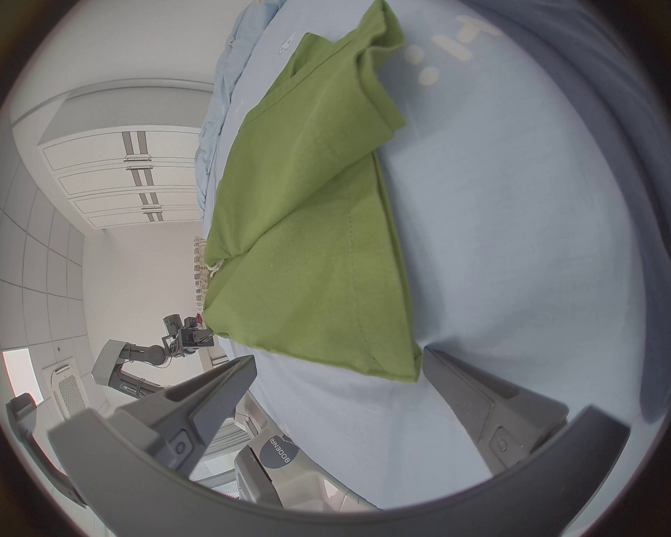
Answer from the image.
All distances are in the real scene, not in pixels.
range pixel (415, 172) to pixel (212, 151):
36.1 inches
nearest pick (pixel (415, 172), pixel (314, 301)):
Pixel (415, 172)
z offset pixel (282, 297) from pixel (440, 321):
2.5 inches
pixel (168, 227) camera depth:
74.2 inches
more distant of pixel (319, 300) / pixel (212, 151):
Pixel (212, 151)
